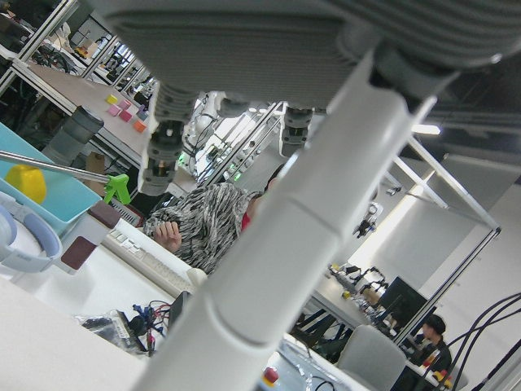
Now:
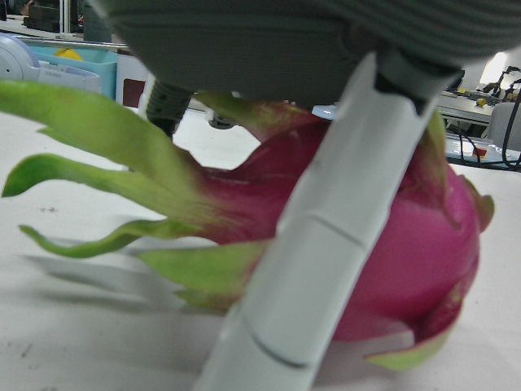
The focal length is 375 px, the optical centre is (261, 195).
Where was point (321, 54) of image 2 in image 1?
on the gripper
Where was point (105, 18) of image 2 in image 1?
on the gripper
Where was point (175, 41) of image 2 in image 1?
on the gripper
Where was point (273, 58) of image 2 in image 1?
on the gripper
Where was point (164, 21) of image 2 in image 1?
on the gripper
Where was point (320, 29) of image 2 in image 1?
on the gripper
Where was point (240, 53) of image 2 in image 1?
on the gripper
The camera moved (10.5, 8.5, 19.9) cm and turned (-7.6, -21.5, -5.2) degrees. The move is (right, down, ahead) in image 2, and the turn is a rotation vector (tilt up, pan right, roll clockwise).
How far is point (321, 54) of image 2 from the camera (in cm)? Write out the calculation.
Same point in image 1: it moves with the camera, so can't triangulate
Estimated depth ≈ 7.8 cm
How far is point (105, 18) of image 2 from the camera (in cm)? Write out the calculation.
Same point in image 1: it moves with the camera, so can't triangulate
Estimated depth ≈ 7.6 cm
